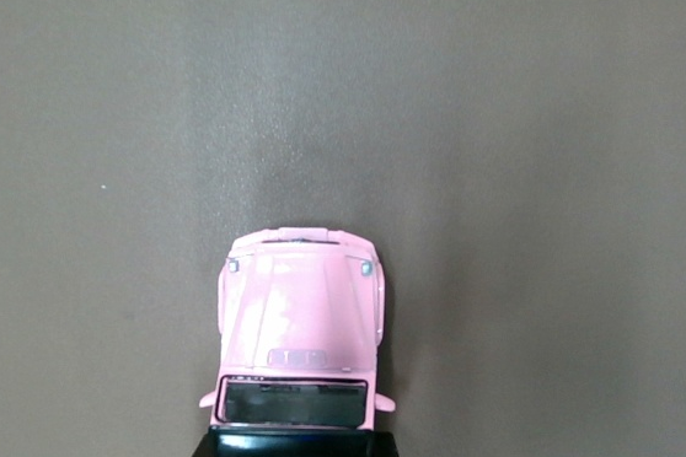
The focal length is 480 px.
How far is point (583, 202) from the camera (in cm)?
15.6
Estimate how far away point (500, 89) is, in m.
0.153
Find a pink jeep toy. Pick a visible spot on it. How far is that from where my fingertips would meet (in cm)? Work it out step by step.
Where the fingertips would meet: at (297, 456), depth ≈ 16.4 cm
Pink jeep toy: at (300, 289), depth ≈ 13.6 cm
Ahead = object depth − fingertip depth = 13.6 − 16.4 = -2.8 cm
Right of the fingertips ≈ 0.3 cm
Down from the fingertips ≈ -5.9 cm
Distance = √(ahead² + right² + down²) = √((-2.8)² + 0.3² + (-5.9)²) = 6.5 cm
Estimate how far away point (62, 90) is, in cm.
16.2
